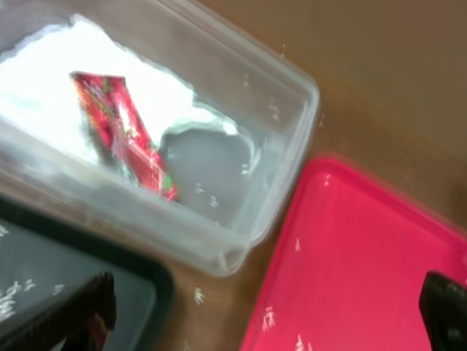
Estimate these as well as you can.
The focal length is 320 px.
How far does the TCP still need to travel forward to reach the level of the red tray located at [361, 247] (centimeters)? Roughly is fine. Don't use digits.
Twenty-three centimetres
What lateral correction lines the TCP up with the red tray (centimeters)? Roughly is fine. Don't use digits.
Right eleven centimetres
